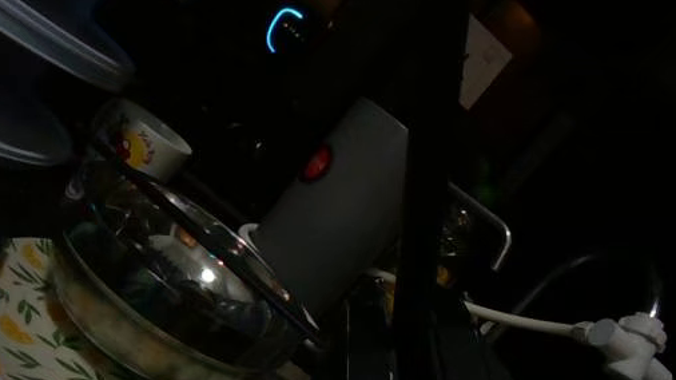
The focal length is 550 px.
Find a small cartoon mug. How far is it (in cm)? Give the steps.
Position in the image: (135, 134)
Edges: (101, 108), (178, 169)
Size in pixels = √((178 - 101)² + (169 - 108)²) = 98 px
Physical size ≈ 9.2 cm
Depth = focal length × physical size / size in pixels = 550 × 9.2 / 98 = 51.6 cm
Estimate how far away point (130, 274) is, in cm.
28.6
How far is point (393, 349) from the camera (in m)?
0.08
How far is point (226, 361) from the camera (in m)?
0.30
